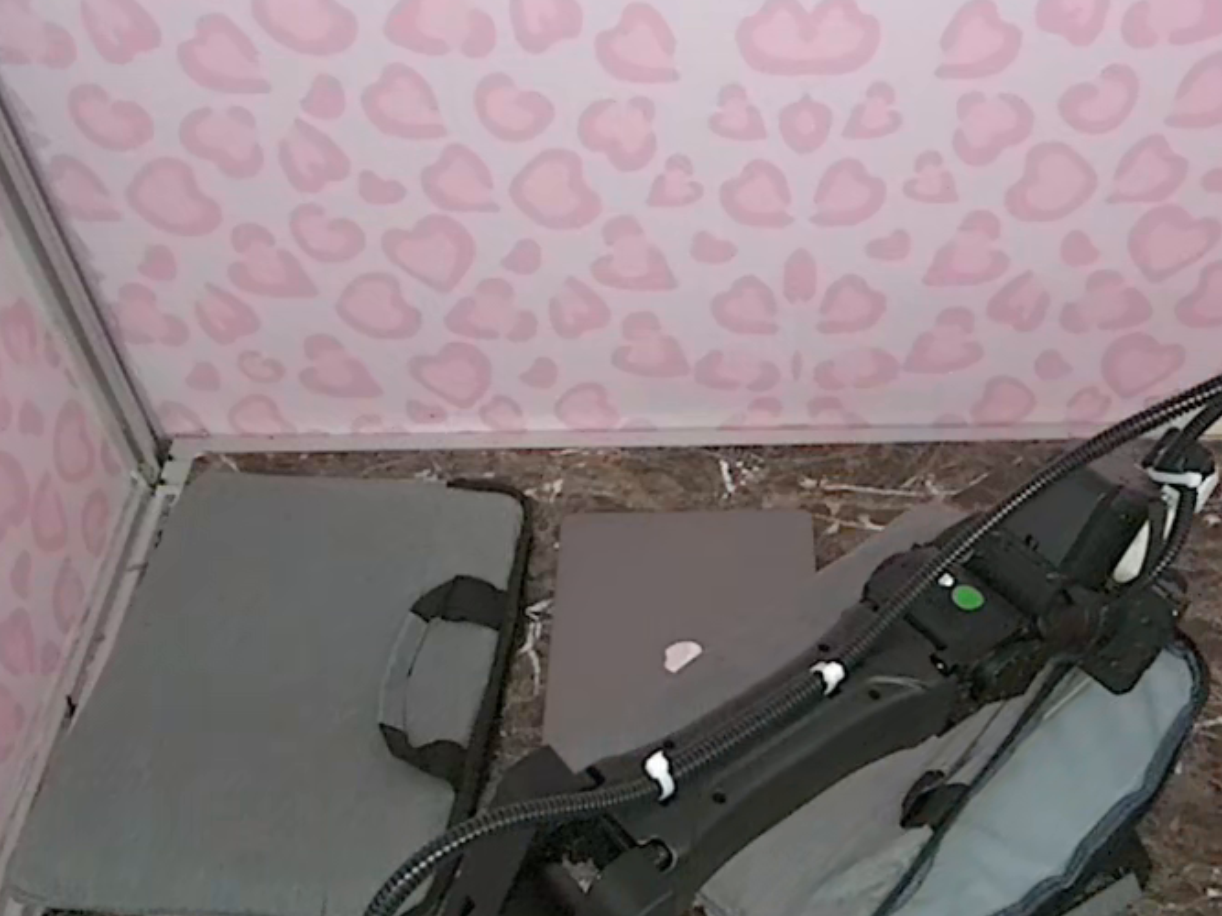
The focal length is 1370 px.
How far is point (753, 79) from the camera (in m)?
1.015
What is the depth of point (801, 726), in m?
0.610
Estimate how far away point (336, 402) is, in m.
1.247
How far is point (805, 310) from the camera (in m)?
1.174
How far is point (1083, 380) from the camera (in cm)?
123.6
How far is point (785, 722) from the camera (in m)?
0.604
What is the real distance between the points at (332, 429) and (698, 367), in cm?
34.9
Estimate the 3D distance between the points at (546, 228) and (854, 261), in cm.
25.4
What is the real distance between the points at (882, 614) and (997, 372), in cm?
63.7
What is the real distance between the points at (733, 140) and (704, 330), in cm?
18.7
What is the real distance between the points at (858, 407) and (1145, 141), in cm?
33.7
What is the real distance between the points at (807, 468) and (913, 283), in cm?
18.6
